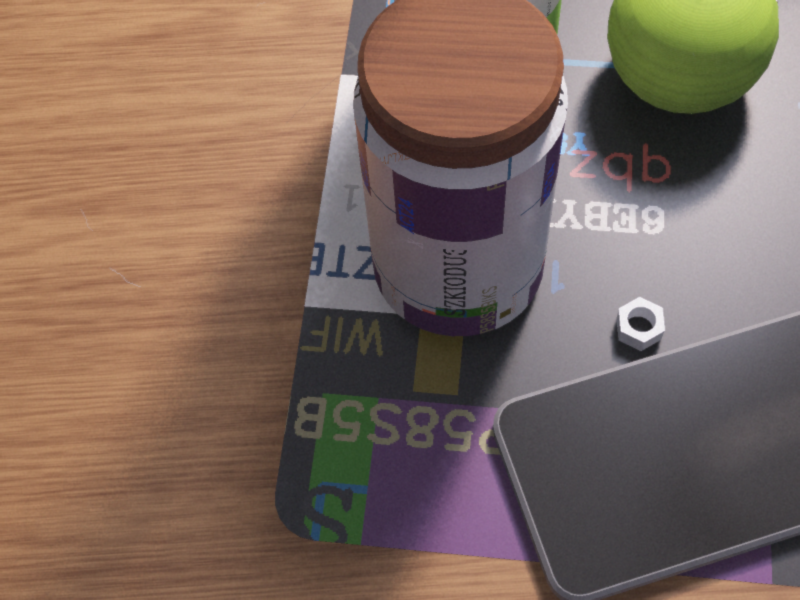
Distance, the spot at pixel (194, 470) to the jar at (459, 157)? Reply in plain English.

It's about 16.5 cm.

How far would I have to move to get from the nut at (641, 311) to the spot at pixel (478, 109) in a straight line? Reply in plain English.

Around 14.1 cm, point to point.

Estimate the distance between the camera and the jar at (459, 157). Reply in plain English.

Close to 34.5 cm.

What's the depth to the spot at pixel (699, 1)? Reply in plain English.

That's 44.6 cm.

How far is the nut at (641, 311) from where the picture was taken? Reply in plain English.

Maybe 45.1 cm.

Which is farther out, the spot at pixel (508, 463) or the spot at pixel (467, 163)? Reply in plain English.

The spot at pixel (508, 463) is farther.

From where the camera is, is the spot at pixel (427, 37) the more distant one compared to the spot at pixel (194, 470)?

no

